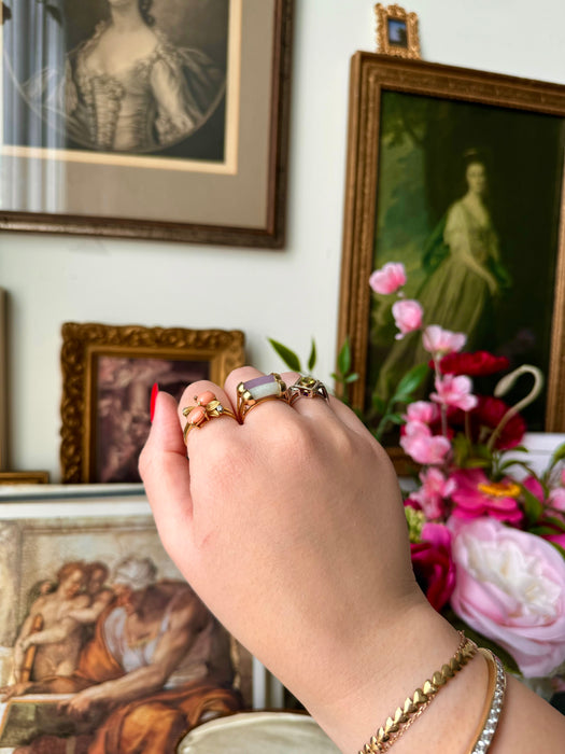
Query: So how far away from us is the gold ring at 258,392 in this picture?
(A) 638 mm (B) 438 mm (C) 207 mm (D) 301 mm
Result: C
